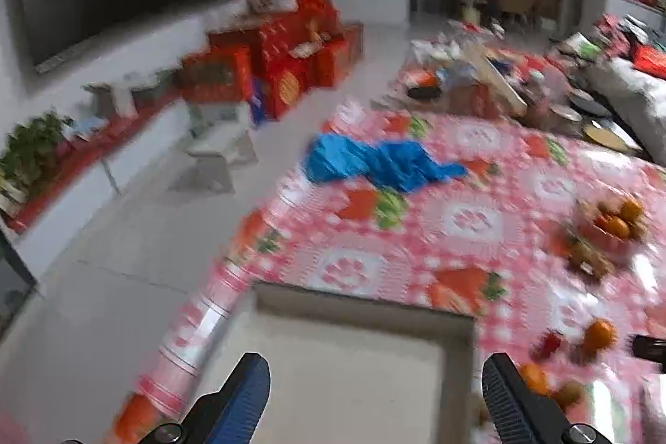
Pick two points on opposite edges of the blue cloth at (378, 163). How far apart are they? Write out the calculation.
Physical span ≈ 23.7 cm
Edges: (303, 157), (466, 172)
Span in the image = √((466 - 303)² + (172 - 157)²) = 164 px
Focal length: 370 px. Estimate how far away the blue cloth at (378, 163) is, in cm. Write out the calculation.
Depth = focal length × physical span / span in the image = 370 × 23.7 / 164 = 53.5 cm
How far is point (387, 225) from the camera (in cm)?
44.8
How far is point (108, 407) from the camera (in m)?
0.791
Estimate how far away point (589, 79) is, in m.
2.082
